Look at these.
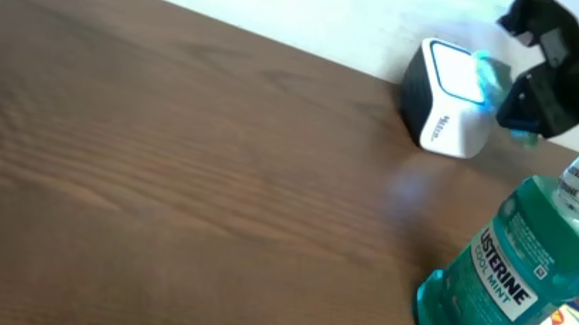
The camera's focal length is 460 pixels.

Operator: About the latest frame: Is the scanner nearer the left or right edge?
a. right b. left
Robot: a
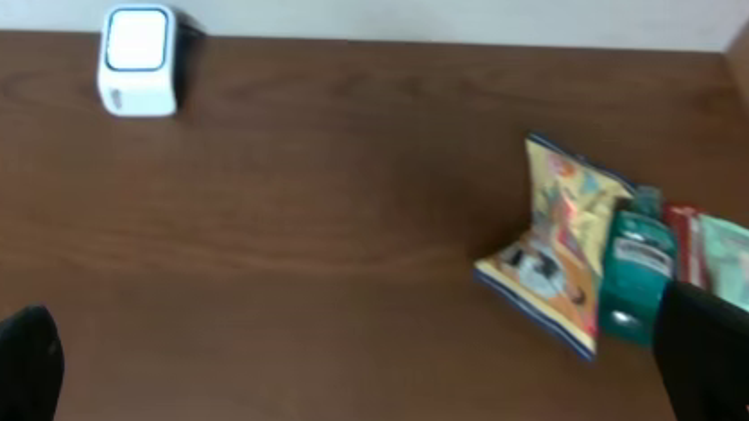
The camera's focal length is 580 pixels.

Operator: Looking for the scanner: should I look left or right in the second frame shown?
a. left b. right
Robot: a
